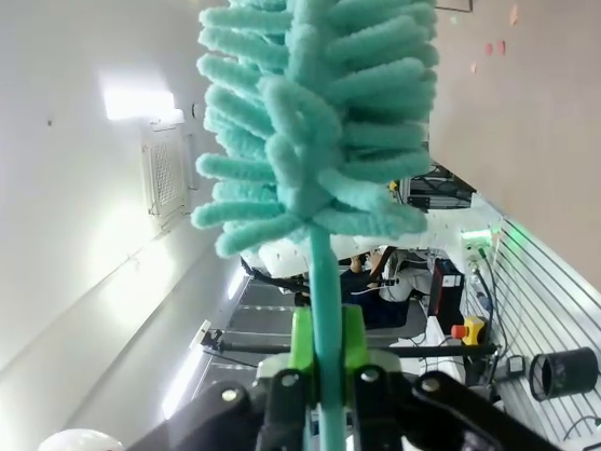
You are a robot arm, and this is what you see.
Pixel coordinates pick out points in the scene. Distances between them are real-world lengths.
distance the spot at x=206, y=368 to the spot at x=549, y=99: 3.91 m.
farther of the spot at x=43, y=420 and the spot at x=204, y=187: The spot at x=204, y=187.
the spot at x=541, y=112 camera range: 0.45 m.
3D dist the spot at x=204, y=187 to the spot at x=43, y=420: 2.90 m.
